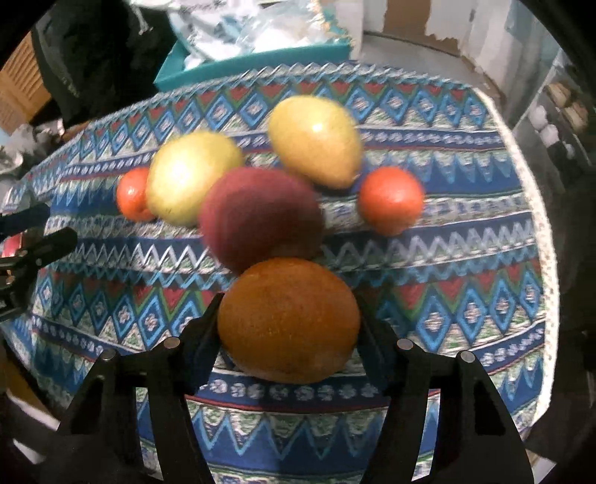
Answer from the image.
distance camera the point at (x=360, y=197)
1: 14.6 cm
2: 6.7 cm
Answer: 1
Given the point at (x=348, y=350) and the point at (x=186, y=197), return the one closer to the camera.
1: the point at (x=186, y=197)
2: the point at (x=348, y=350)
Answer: 2
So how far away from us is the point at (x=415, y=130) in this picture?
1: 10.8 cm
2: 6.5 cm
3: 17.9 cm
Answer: 3
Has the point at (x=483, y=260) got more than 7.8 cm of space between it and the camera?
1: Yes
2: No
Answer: 1
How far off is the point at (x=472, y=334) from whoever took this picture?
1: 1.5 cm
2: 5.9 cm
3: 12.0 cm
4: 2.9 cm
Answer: 3
